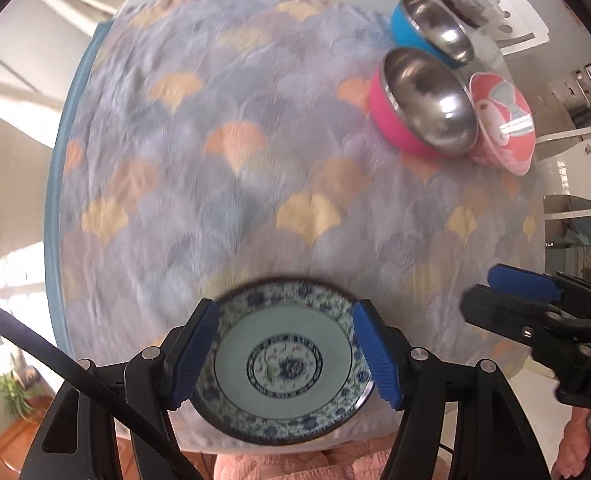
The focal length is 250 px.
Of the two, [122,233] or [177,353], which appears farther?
[122,233]

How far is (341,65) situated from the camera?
0.770 ft

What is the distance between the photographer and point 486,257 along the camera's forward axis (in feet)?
0.88

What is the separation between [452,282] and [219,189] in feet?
0.90

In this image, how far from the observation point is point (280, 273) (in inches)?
8.97

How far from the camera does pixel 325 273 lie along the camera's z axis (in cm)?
23.4

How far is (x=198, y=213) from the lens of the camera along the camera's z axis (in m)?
0.21

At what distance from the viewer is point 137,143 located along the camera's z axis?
20.3 centimetres

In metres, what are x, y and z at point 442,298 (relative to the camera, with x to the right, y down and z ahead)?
(0.172, 0.068, 0.255)

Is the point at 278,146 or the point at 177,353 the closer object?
the point at 177,353

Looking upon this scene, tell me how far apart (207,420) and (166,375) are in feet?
0.58

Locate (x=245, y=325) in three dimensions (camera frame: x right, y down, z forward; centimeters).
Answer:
(-3.9, 6.7, 19.0)

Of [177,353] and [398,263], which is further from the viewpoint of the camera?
[398,263]

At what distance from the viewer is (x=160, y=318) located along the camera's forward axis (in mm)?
209

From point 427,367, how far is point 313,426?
0.614 ft

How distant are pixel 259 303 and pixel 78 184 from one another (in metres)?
0.23

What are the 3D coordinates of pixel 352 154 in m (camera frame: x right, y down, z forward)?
(0.057, -0.084, 0.238)

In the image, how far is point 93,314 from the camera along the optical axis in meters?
0.20

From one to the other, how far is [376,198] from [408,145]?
0.210ft

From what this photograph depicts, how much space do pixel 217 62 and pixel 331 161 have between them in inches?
6.49

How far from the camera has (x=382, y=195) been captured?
24.3 cm
